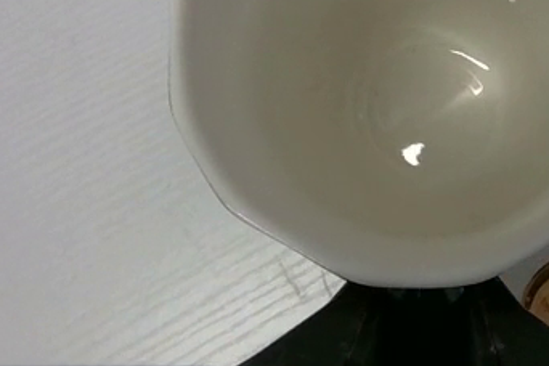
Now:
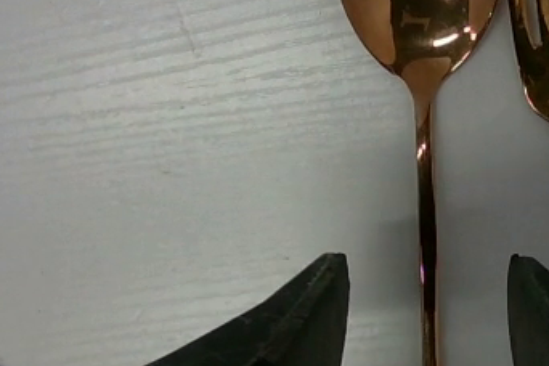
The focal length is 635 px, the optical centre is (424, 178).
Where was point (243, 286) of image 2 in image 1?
out of view
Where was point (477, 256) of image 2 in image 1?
out of view
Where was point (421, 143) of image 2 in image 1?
out of view
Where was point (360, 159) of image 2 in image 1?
out of view
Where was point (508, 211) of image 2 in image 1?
out of view
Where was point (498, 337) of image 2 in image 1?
out of view
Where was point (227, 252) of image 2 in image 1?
out of view
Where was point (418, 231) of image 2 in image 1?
out of view
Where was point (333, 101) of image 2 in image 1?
out of view
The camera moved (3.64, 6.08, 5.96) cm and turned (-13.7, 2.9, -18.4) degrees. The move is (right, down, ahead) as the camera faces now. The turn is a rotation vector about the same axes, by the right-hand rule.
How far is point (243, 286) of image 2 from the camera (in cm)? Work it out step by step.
Match in image 1: out of view, so can't triangulate
Depth by eye ~ 17.1 cm
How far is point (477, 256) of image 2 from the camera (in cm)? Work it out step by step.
Match in image 1: out of view, so can't triangulate
Depth by eye ~ 16.9 cm
